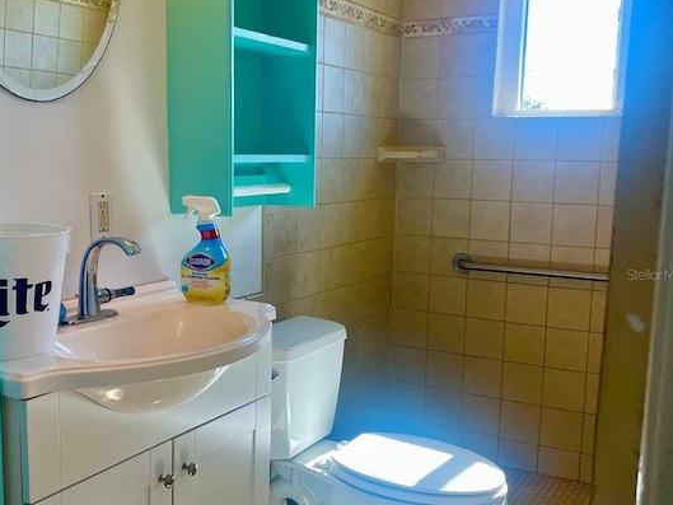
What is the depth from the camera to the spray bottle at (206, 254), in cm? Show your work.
Edge pixels: (205, 196), (205, 304)
Real span across the line of sight ≈ 25.5 cm
Span in the image = 304 − 196 = 108 px
Focal length ≈ 780 px
Depth = focal length × real span ÷ span in the image = 780 × 25.5 ÷ 108 = 184.2 cm
